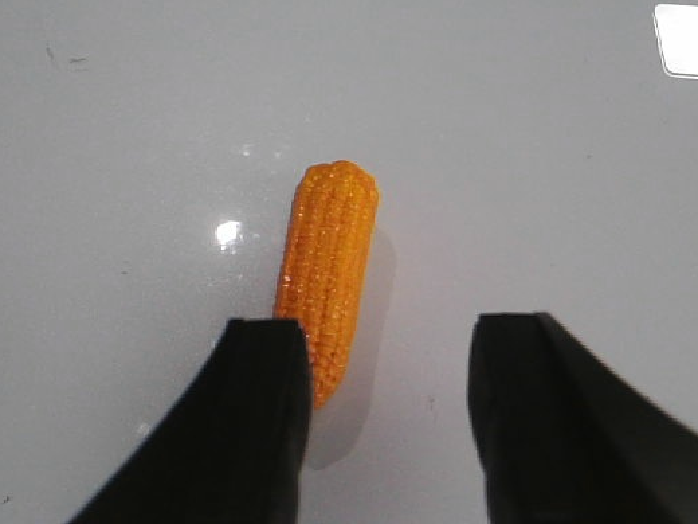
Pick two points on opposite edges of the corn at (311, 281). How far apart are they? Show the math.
Real span ~ 4.2 cm
Edge pixels: (279, 275), (361, 290)
Span in pixels = sqrt((361 - 279)**2 + (290 - 275)**2) = 83 px
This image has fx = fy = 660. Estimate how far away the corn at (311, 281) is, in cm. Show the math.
Depth = focal length * real span / span in pixels = 660 * 4.2 / 83 = 33.4 cm
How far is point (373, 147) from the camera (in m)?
0.424
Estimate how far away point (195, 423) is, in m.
0.086
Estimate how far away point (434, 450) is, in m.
0.319
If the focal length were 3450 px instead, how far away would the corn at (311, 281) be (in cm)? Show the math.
Depth = focal length * real span / span in pixels = 3450 * 4.2 / 83 = 174.6 cm
